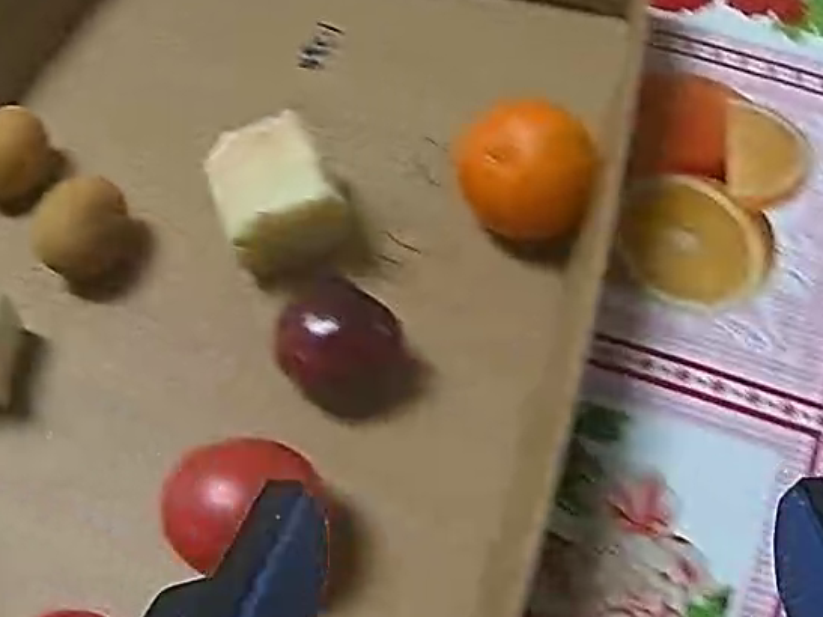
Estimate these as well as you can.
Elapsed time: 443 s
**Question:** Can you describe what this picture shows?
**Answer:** A gripper reaches over an open cardboard box holding an orange, a shiny dark purple fruit, red and tan round items and a pale block, beside a tablecloth printed with fruit and flowers.

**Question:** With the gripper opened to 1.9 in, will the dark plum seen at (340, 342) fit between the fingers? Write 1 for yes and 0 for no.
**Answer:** 1

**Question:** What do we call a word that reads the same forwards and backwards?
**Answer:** A word that reads the same both ways is called a palindrome.

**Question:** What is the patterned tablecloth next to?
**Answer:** A cardboard box

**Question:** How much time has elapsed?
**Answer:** The elapsed time is 443 seconds.

